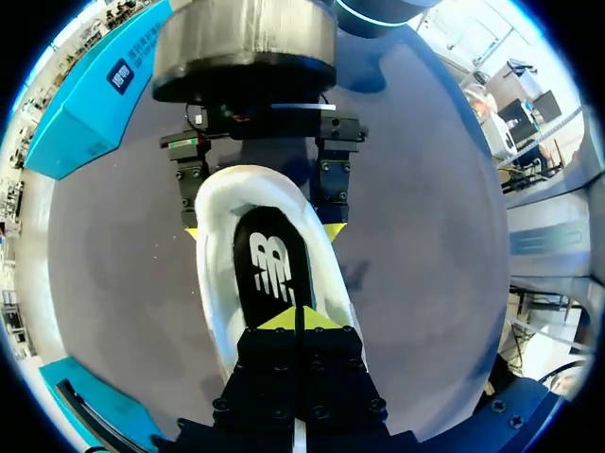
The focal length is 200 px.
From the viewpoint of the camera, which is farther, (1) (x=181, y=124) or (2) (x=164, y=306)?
(1) (x=181, y=124)

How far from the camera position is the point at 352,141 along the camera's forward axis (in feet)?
0.36

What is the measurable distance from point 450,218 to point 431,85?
10.19 inches

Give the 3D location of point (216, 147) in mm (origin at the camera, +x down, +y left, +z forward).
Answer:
(-95, 95, 198)

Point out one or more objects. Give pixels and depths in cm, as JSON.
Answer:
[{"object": "black insole", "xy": [272, 270], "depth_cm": 14.9}]

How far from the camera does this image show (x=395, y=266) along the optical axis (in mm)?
192

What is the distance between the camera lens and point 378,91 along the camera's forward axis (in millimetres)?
220

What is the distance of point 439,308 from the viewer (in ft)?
0.62

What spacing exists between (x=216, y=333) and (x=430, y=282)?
0.22m

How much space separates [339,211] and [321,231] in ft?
0.11

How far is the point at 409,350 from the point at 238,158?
29.7 cm

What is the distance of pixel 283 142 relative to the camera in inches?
7.96

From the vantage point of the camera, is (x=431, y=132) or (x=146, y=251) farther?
(x=431, y=132)

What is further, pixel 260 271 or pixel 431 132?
pixel 431 132

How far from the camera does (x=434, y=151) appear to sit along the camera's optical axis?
0.21m

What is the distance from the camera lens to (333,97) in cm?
21.3

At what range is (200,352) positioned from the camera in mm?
171

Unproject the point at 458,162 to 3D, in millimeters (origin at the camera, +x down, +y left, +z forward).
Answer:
(-101, -230, 214)
